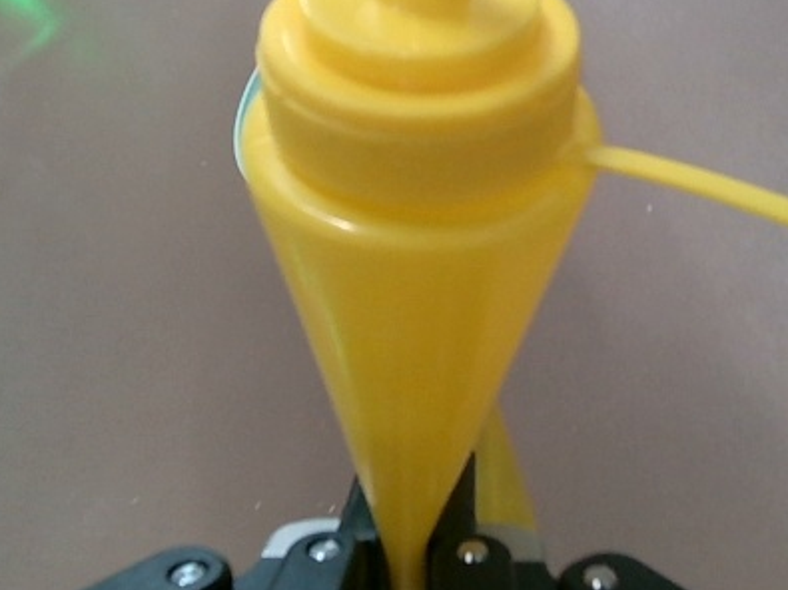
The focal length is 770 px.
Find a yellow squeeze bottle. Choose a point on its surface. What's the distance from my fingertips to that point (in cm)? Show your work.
Where the fingertips would meet: at (422, 495), depth ≈ 16.4 cm
Yellow squeeze bottle: at (421, 122), depth ≈ 9.1 cm
Forward = object depth - fingertip depth = 9.1 - 16.4 = -7.3 cm
Right of the fingertips ≈ 0.5 cm
Down from the fingertips ≈ -7.1 cm
Total distance = sqrt(forward^2 + right^2 + down^2) = sqrt((-7.3)^2 + 0.5^2 + (-7.1)^2) = 10.2 cm
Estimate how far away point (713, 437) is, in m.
0.25
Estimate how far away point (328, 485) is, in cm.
31.6
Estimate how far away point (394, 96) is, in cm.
9.1
